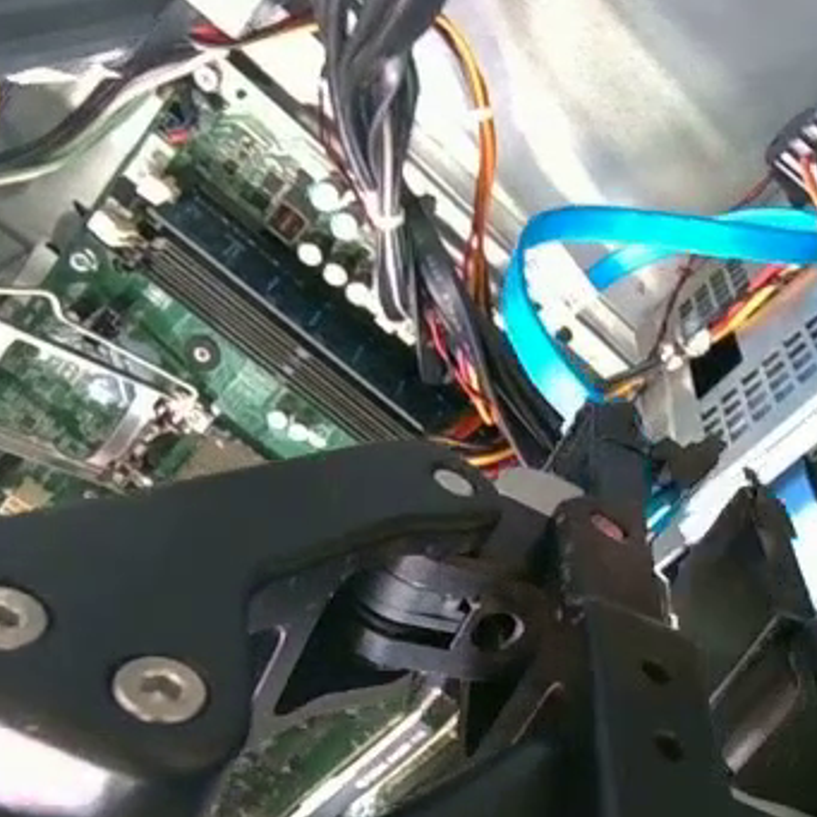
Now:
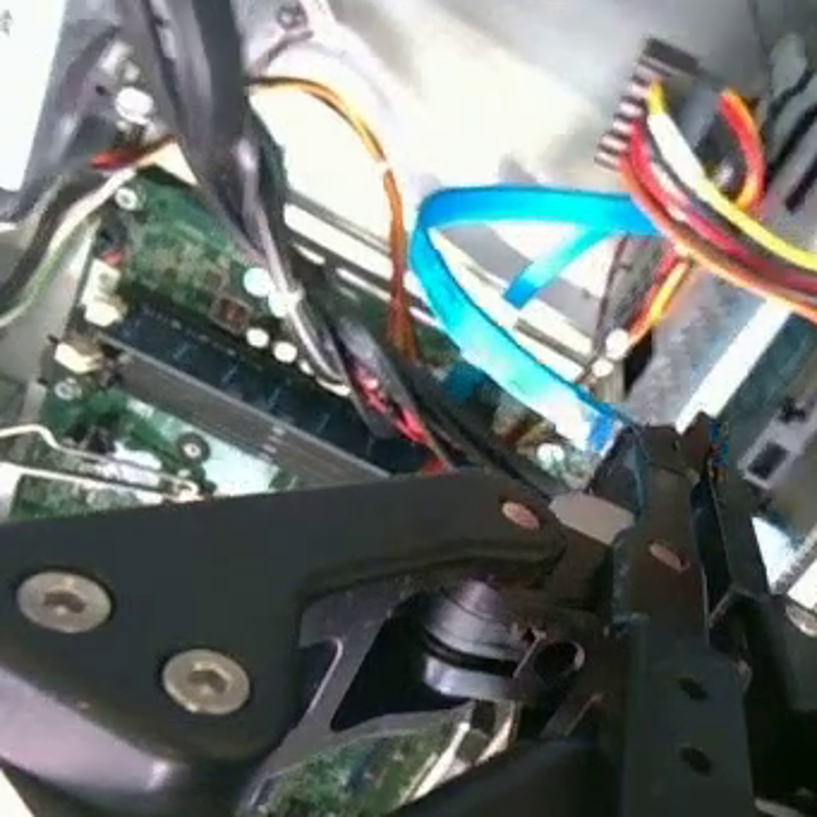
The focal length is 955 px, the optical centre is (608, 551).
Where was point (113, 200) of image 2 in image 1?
[192, 76]
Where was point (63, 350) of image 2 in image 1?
[98, 219]
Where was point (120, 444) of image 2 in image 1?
[125, 331]
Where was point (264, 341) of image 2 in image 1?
[317, 259]
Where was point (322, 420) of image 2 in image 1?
[356, 351]
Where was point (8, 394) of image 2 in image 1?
[13, 252]
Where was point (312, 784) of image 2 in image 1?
hidden
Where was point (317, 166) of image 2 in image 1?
hidden
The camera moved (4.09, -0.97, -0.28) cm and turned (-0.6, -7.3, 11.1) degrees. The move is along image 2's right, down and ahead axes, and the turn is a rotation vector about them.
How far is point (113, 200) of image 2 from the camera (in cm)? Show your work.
Match in image 1: (192, 76)
Lens distortion: small
With the camera's turn undone = (192, 76) rotated by (0.6, 7.3, -11.1) degrees = (249, 162)
Parallax in x = 249 − 113 = 136 px
Pixels from centre = 249 − 608 = -359 px
Depth = (focal length × move right − pixels from centre × move ahead) / parallax = (955 × 4.09 − (-359) × (-0.28)) / 136 = (3905.95 − 100.52) / 136 = 3805.43 / 136 = 28.0 cm
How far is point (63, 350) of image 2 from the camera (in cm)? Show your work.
Match in image 1: (98, 219)
Lens distortion: small
With the camera's turn undone = (98, 219) rotated by (0.6, 7.3, -11.1) degrees = (192, 315)
Parallax in x = 192 − 63 = 129 px
Pixels from centre = 192 − 608 = -416 px
Depth = (focal length × move right − pixels from centre × move ahead) / parallax = (955 × 4.09 − (-416) × (-0.28)) / 129 = (3905.95 − 116.48) / 129 = 3789.47 / 129 = 29.4 cm
